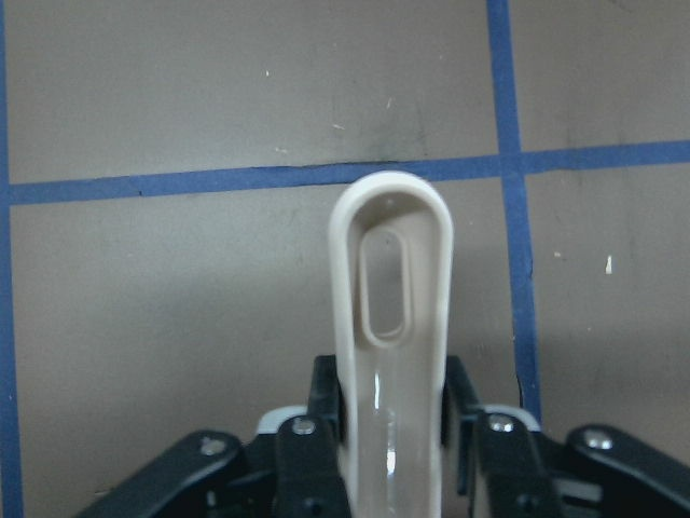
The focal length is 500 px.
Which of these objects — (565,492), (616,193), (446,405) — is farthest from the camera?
(616,193)

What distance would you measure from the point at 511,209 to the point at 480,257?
25 mm

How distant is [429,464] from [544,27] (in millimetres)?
192

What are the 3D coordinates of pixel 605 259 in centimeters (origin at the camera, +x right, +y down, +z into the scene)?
(11.2, 0.1, 22.3)

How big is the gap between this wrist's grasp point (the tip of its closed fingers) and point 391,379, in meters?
0.002

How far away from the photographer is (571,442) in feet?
0.35

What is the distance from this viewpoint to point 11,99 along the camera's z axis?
0.24 m

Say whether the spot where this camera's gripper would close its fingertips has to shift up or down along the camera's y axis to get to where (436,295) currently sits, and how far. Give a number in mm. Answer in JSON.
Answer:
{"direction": "up", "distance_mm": 28}

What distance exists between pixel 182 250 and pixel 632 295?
20.3 cm

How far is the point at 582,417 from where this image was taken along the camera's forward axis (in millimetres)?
222

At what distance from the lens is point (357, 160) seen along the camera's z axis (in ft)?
0.75

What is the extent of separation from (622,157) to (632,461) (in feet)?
0.55

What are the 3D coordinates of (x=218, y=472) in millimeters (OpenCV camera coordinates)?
(-26, 42, 98)

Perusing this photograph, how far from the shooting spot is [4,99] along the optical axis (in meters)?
0.24

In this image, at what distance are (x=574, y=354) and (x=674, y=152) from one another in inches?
3.93

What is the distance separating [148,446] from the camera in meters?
0.23

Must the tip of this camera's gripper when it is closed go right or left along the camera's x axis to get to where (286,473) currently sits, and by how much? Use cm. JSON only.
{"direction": "left", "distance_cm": 2.3}

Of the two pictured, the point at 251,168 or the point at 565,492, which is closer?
the point at 565,492

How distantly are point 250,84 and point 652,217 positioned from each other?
19.0 cm

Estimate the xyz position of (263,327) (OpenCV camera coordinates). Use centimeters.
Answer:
(-4.1, 3.2, 22.9)

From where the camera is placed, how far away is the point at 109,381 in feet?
0.76

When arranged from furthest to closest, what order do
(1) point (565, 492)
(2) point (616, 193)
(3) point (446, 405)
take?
1. (2) point (616, 193)
2. (3) point (446, 405)
3. (1) point (565, 492)

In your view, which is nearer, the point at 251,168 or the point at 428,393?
the point at 428,393

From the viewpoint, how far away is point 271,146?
9.07 inches

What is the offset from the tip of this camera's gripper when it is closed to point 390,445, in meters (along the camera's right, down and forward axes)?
(0.001, 0.023, 0.007)

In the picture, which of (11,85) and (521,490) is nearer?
(521,490)

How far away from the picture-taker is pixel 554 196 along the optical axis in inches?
8.84
